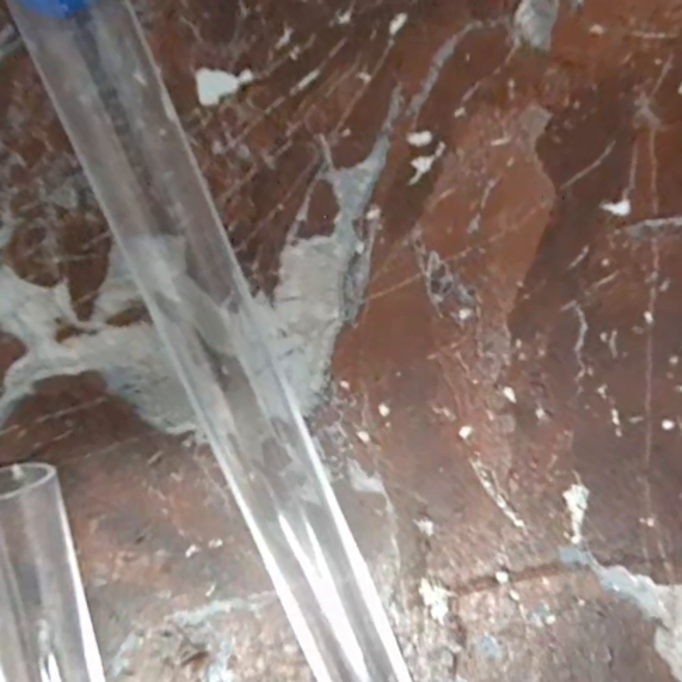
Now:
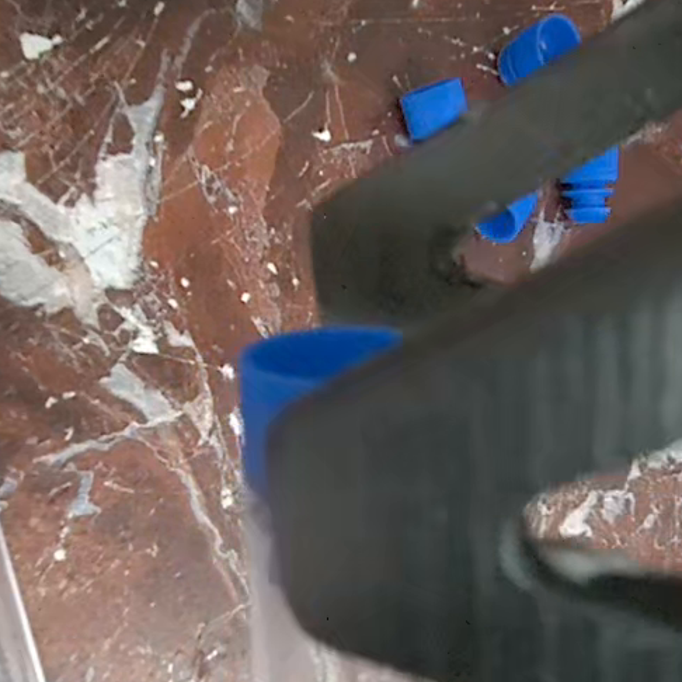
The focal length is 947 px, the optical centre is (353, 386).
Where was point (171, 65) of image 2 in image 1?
[405, 108]
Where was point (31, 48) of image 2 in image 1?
[210, 90]
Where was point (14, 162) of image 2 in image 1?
[173, 247]
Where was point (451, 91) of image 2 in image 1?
out of view
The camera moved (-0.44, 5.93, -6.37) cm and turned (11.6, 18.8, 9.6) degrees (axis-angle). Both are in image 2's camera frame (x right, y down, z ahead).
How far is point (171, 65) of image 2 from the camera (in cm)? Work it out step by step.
Same point in image 1: (405, 108)
Lens distortion: small, but non-square pixels can throw off triangulation
Depth ≈ 20.9 cm
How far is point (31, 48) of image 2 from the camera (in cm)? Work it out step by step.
Same point in image 1: (210, 90)
Lens distortion: small, but non-square pixels can throw off triangulation
Depth ≈ 19.4 cm
